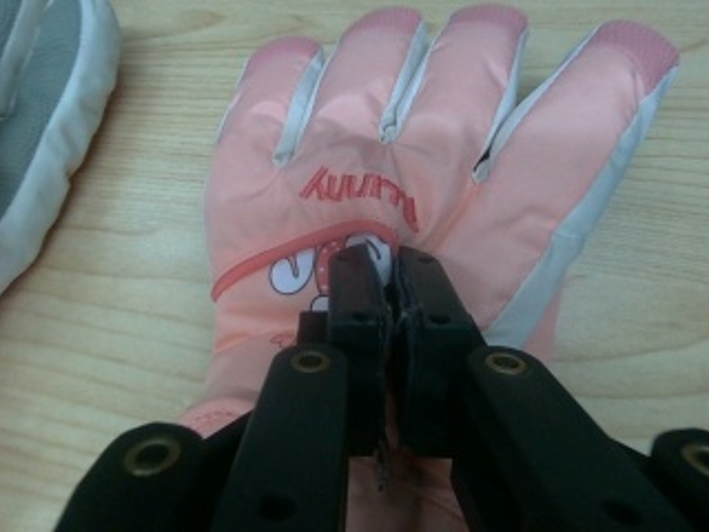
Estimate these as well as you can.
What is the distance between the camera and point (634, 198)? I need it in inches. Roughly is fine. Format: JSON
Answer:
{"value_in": 6}
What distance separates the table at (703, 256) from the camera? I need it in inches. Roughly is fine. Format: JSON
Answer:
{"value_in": 6}
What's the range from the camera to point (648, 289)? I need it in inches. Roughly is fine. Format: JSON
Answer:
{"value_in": 6}
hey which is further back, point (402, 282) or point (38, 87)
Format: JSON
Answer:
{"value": "point (38, 87)"}
